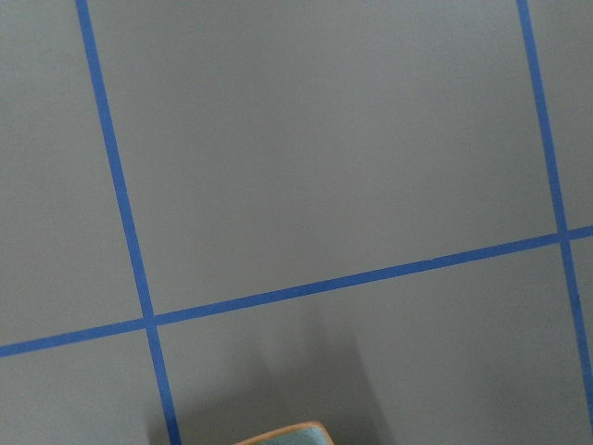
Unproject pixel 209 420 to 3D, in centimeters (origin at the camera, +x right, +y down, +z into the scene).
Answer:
(-8.1, 18.3, 40.1)

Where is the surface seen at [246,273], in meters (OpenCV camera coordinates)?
(-0.046, 0.045, 0.400)

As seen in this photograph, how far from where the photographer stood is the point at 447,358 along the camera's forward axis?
415mm

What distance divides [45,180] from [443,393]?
0.42m

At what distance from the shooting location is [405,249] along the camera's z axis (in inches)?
16.10

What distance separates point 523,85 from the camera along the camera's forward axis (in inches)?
16.21

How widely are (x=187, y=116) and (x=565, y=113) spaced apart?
361 mm

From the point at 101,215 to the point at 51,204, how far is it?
0.148 feet

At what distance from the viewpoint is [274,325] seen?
0.40 meters

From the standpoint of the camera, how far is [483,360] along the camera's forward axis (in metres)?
0.42

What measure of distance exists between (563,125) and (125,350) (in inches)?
18.40

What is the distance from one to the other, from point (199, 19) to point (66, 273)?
0.851 ft

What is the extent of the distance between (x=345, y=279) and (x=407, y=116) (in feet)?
0.54

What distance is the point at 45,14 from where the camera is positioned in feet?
1.25

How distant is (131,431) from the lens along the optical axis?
0.40 m

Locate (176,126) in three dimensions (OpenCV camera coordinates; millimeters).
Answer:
(-109, -89, 392)

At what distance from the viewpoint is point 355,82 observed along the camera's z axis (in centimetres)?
40.1

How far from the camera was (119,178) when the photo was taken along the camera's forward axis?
0.39 meters
